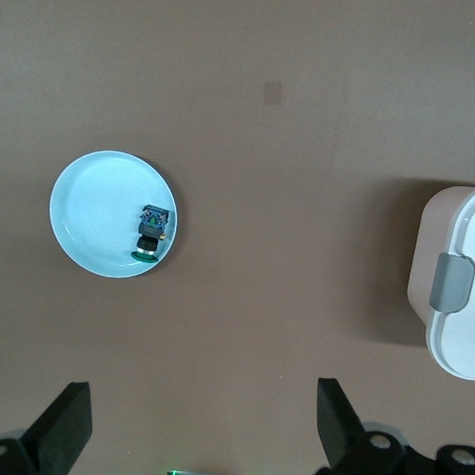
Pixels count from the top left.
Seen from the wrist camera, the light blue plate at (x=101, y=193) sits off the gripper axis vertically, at ninety-seven millimetres up.
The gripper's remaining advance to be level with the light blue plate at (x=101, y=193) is four hundred millimetres.
